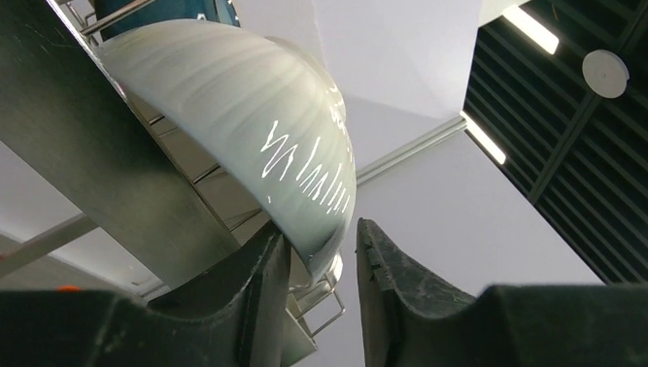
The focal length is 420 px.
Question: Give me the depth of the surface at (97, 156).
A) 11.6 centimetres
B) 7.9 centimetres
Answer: A

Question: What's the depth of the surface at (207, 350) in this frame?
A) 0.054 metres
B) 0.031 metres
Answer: A

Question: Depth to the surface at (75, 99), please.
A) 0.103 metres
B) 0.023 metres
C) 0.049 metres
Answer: A

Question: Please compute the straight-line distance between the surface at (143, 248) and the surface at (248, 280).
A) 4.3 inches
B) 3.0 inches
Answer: B

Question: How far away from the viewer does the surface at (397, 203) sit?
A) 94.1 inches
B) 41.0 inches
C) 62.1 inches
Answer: B

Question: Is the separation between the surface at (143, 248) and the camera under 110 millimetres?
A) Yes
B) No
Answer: B

